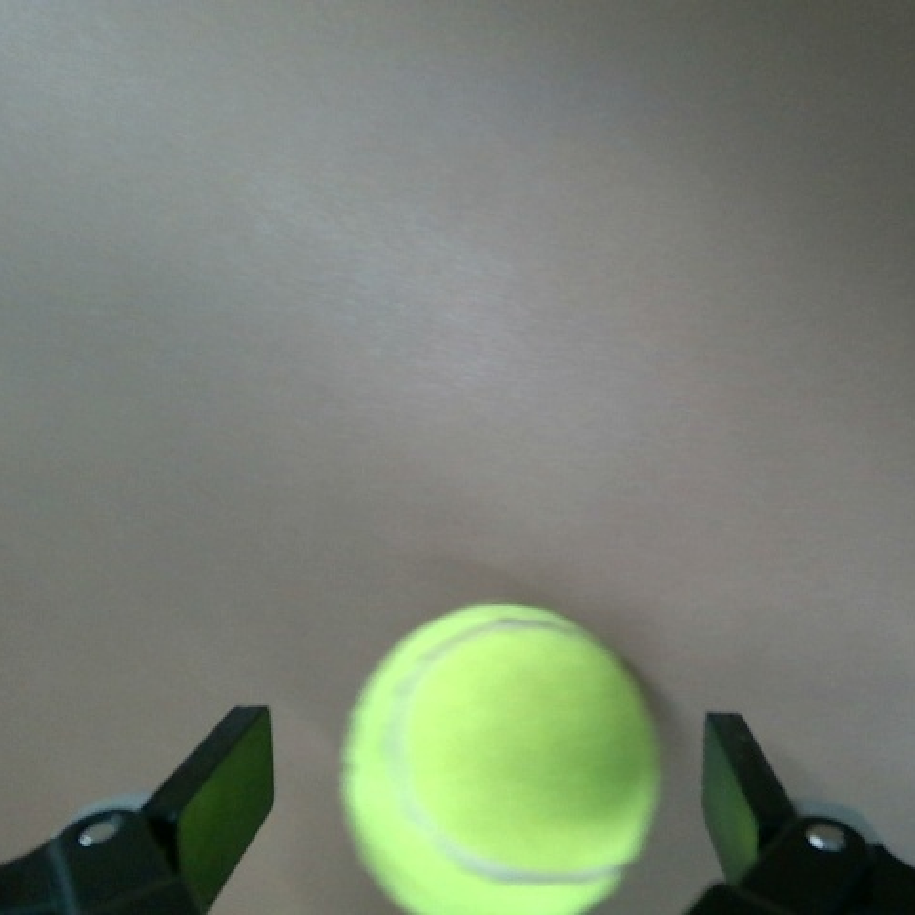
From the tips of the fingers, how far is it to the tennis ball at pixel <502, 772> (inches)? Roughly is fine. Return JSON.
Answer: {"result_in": 1}
